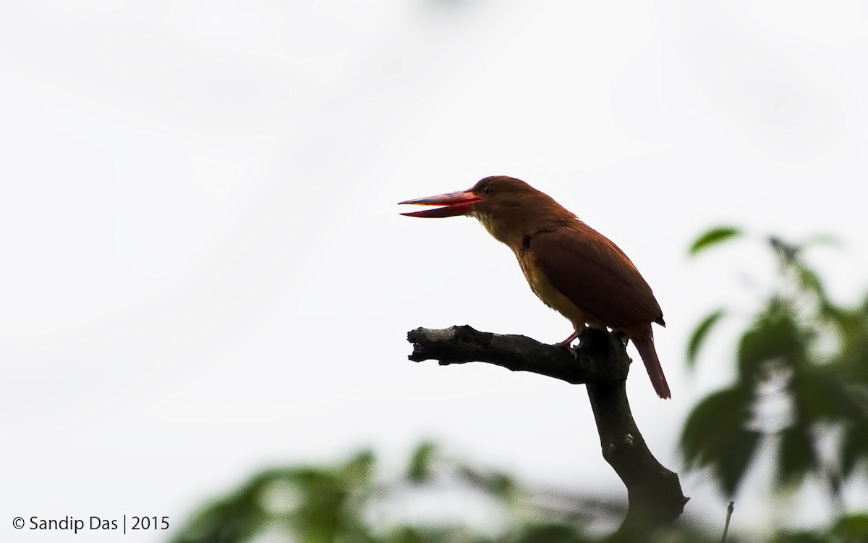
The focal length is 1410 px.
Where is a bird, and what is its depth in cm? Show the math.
Position in the image: (563, 261)
Edge pixels: (469, 188), (669, 392)
Apparent size = √((669 − 469)² + (392 − 188)²) = 286 px
Actual size ≈ 19.8 cm
Depth = focal length × actual size / apparent size = 1410 × 19.8 / 286 = 97.6 cm
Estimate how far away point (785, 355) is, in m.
0.50
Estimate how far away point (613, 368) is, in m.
0.81
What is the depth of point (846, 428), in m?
0.49
